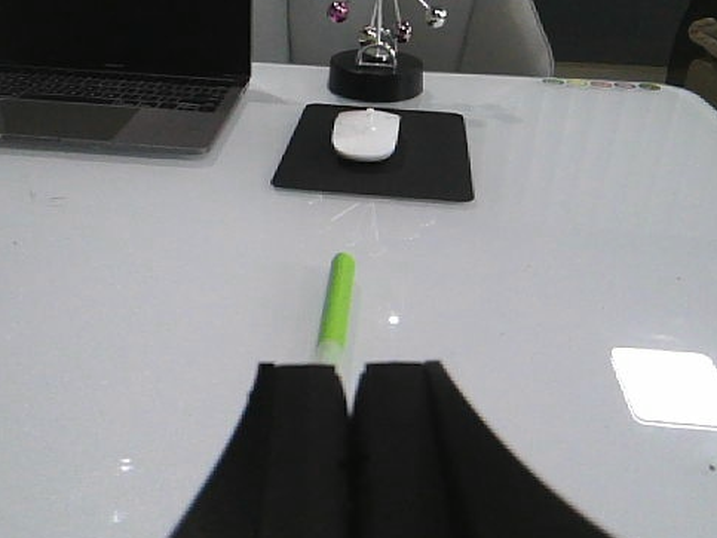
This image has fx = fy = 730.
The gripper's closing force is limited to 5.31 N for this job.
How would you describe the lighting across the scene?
The lighting is bright, with small glints and reflections showing on the surface.
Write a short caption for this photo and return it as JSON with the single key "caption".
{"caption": "A robot gripper above a green stick on a white table, with a laptop and mouse behind"}
Tell which is farther away: the point at 67,501 or the point at 296,410.
the point at 67,501
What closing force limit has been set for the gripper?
The gripper's closing force limit is 5.31 N.
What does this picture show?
A dark gripper reaches over a white table holding a green stick-shaped object, a white mouse on a black pad, an open laptop, a white square and an ornament with shiny balls.
Depth to the green marker at 336,305, please.
0.424 meters
